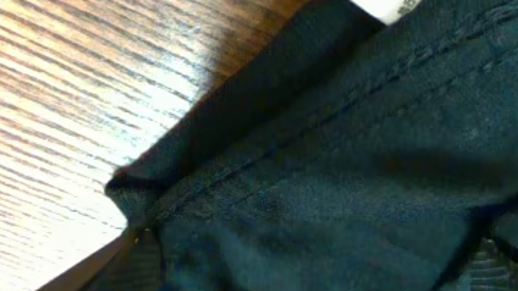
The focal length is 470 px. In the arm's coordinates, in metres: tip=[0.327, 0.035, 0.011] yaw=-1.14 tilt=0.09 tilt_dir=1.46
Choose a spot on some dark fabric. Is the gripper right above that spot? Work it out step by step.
Dark fabric: at (319, 189)
Where the gripper would land: (320, 210)
Gap right in the picture ~ -0.001 m
Gap up in the picture ~ 0.006 m
Picture right, in the arm's axes = (cos(yaw), sin(yaw)) = (cos(-1.14), sin(-1.14)) = (0.418, -0.909)
Picture up, in the arm's axes = (-sin(yaw), cos(yaw)) = (0.909, 0.418)
Move = gap right * picture right + gap up * picture up = -0.001 * (0.418, -0.909) + 0.006 * (0.909, 0.418) = (0.005, 0.003) m
Goal = tip + move = (0.327, 0.035) + (0.005, 0.003) = (0.332, 0.038) m
Length of the move = sqrt(0.005**2 + 0.003**2) = 0.006 m
Lined up (within 0.02 m)? 0.006 < 0.02, so yes
